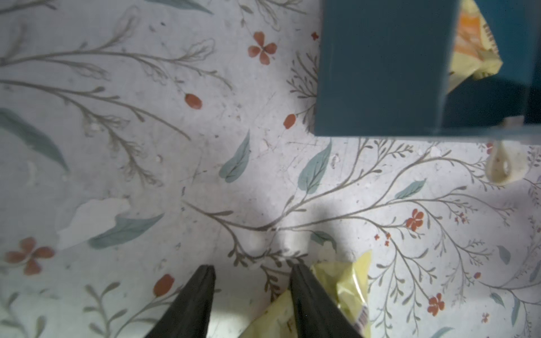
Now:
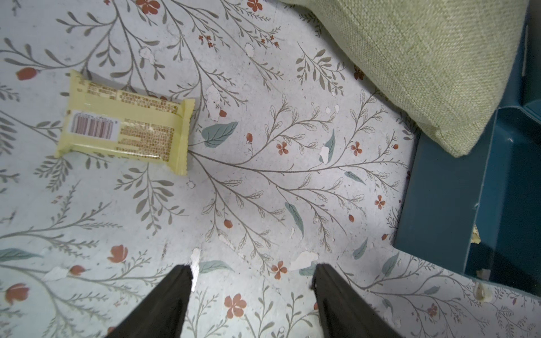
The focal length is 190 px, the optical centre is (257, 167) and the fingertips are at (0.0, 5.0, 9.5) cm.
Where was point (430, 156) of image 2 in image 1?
out of view
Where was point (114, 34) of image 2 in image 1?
out of view
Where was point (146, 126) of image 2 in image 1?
out of view
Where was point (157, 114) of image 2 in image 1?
out of view
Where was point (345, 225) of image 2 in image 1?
[182, 119]
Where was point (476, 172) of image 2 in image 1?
out of view
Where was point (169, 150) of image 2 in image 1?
out of view
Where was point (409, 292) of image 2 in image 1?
[365, 206]
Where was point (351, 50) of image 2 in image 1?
out of view
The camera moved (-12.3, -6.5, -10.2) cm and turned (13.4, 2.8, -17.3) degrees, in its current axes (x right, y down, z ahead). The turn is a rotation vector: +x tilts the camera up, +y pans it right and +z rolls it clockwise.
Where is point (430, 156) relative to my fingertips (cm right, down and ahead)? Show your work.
Match in image 1: out of view, so can't triangulate
Depth ≈ 20.1 cm
Right of the camera ≈ 18.5 cm
Down from the camera ≈ -1.1 cm
Offset = (right, down, depth) − fingertips = (18.5, -1.1, 20.1) − (0.0, 5.0, 9.5) = (18.5, -6.1, 10.6) cm
Between the fingers? no
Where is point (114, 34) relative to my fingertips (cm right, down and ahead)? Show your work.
Match in image 1: out of view, so can't triangulate
Depth ≈ 13.8 cm
Right of the camera ≈ -10.4 cm
Down from the camera ≈ -9.1 cm
Offset = (right, down, depth) − fingertips = (-10.4, -9.1, 13.8) − (0.0, 5.0, 9.5) = (-10.4, -14.1, 4.3) cm
Between the fingers? no
